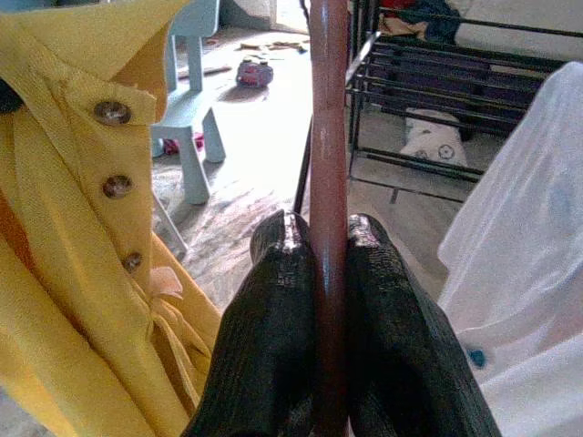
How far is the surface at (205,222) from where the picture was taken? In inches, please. Maybe 42.8 inches.
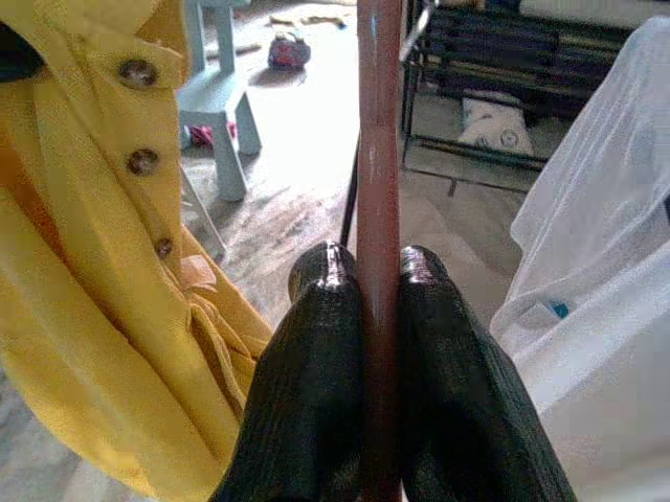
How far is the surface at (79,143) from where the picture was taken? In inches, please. Maybe 5.7 inches.
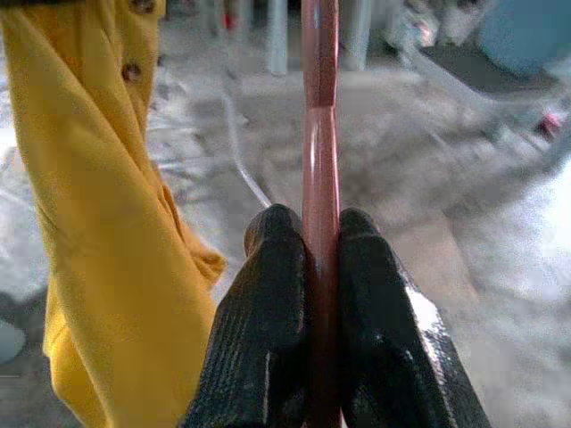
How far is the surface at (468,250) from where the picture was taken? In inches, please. Maybe 40.3 inches.
